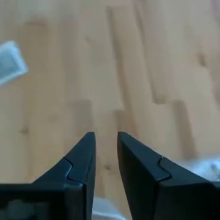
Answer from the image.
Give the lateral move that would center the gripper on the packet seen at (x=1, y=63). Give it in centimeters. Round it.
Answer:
It comes to 14 cm to the left.
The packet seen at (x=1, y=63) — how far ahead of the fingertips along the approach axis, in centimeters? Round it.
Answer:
19 cm from the fingertips.
